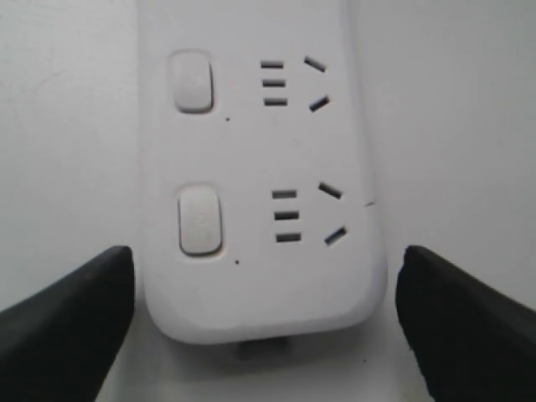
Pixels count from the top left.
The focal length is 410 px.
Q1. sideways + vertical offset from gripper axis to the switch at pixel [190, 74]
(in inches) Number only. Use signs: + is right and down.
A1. [-1.0, -2.3]

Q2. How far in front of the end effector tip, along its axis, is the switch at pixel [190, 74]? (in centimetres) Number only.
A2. 2.9

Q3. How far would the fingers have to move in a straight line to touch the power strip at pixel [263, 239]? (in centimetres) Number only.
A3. 1.7

